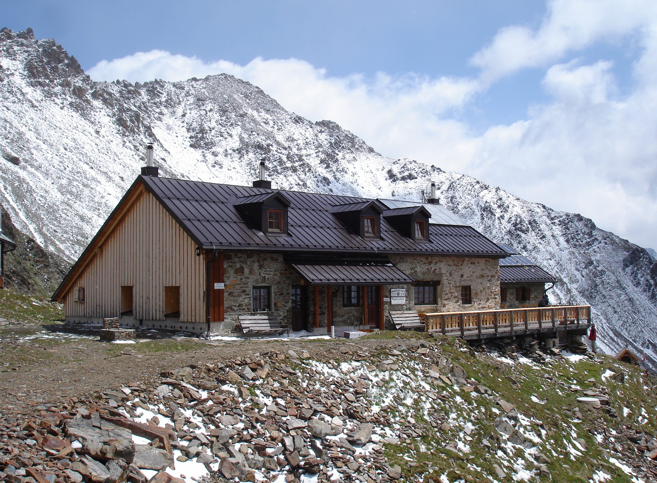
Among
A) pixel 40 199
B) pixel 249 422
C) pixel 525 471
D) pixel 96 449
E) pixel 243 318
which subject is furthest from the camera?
pixel 40 199

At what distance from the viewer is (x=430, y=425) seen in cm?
1286

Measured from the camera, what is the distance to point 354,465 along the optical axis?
10328 millimetres

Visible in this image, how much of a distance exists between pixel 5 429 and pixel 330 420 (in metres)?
5.46

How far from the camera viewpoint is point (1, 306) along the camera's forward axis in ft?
83.6

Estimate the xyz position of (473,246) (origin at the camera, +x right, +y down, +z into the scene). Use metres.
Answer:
(6.40, 0.20, 27.47)

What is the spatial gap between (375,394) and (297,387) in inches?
71.4

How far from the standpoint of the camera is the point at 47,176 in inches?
2768

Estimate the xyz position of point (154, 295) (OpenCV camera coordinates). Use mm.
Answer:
(-5968, 1865, 21406)

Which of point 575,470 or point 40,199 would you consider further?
point 40,199

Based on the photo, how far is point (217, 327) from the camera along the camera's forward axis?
19.3 metres

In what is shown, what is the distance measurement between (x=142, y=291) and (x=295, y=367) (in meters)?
10.4

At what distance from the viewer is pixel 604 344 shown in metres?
71.9

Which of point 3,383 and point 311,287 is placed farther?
point 311,287

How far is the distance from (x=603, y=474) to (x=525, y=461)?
2.32 m

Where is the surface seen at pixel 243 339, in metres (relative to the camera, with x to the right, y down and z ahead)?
(-2.59, 2.97, 18.98)

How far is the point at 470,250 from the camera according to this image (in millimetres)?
26766

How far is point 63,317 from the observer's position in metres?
26.9

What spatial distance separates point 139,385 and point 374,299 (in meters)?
13.6

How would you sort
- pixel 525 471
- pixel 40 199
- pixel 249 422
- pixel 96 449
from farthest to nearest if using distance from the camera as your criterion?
pixel 40 199 > pixel 525 471 > pixel 249 422 > pixel 96 449

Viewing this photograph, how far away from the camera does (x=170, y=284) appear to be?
68.0 feet

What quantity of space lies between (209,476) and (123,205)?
16007 millimetres

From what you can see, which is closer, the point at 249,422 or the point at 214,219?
the point at 249,422
